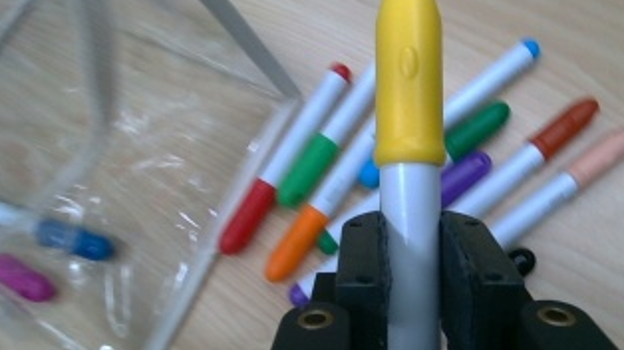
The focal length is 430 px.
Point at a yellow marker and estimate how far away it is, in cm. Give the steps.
Position in the image: (408, 50)
Edge pixels: (378, 72), (442, 72)
Apparent span = 442 − 378 = 64 px
Real span ≈ 1.7 cm
Distance = focal length × real span / apparent span = 430 × 1.7 / 64 = 11.4 cm
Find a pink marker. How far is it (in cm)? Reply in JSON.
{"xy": [2, 267], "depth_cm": 26.4}
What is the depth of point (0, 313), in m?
0.263
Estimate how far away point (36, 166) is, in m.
0.290
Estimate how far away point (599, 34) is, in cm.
26.9
